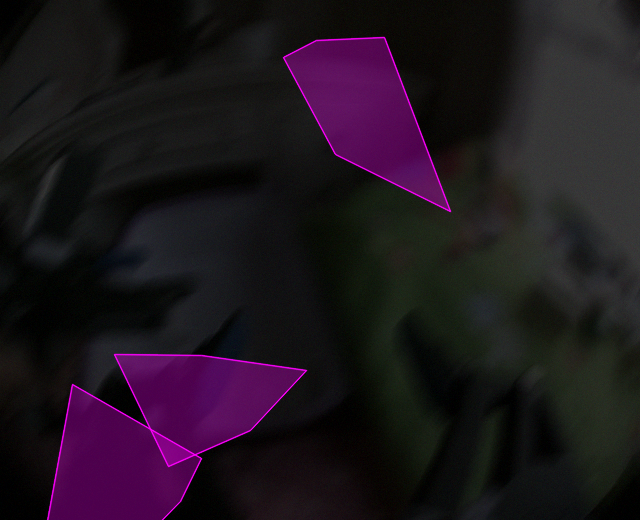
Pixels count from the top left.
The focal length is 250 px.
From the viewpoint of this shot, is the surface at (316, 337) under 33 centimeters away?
yes

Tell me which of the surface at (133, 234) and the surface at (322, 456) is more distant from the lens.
the surface at (133, 234)

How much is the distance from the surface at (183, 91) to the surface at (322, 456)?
around 54.4 centimeters

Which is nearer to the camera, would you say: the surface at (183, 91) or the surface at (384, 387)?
the surface at (384, 387)

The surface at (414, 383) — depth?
around 16.7 centimeters

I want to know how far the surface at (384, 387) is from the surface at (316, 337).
around 7.1 centimeters

